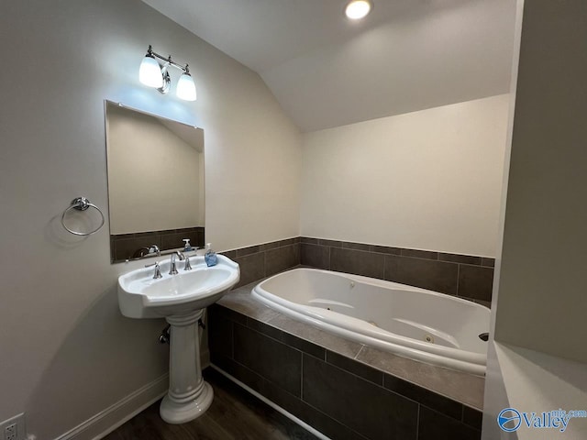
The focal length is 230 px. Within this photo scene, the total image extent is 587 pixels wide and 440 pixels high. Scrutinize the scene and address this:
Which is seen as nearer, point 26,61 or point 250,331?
point 26,61

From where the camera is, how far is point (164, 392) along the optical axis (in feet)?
5.10

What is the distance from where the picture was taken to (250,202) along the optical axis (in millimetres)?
2117

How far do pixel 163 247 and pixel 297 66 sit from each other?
5.75 ft

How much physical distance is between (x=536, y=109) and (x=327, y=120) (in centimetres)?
205

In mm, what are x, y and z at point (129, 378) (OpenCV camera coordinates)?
(-999, 966, 1405)

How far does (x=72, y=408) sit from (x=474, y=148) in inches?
118

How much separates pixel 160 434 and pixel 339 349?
111cm

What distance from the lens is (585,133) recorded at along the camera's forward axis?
44cm

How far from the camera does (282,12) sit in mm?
1378

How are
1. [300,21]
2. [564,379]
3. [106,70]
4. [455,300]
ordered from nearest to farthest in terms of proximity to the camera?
[564,379], [106,70], [300,21], [455,300]

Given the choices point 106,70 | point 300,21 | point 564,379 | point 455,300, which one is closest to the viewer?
point 564,379

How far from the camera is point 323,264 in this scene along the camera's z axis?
2602 mm

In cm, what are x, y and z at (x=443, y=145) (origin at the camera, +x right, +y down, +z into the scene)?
(123, -61, 188)

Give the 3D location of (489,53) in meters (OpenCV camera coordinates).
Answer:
(1.25, -1.06, 1.47)

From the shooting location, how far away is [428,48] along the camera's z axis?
1.54 meters

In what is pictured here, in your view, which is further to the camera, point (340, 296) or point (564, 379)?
point (340, 296)

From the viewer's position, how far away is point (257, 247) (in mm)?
2205

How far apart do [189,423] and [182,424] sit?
34mm

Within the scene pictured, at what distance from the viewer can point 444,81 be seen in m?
1.70

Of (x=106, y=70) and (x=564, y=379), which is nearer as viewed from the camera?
(x=564, y=379)

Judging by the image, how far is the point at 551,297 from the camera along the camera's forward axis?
19.4 inches

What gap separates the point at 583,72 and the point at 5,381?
213cm
